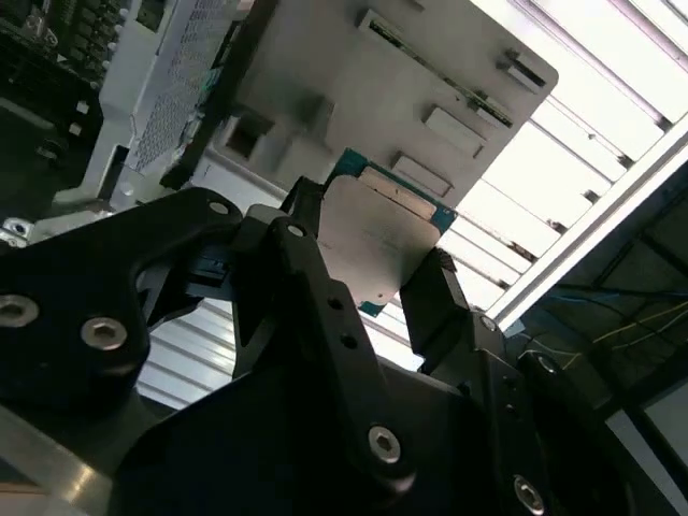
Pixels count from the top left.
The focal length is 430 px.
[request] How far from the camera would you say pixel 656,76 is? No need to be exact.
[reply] 34 cm
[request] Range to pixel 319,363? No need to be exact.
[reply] 7 cm
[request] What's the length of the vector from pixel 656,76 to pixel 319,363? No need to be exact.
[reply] 41 cm
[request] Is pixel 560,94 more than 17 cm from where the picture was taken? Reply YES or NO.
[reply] YES
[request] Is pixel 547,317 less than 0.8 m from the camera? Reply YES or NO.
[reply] NO
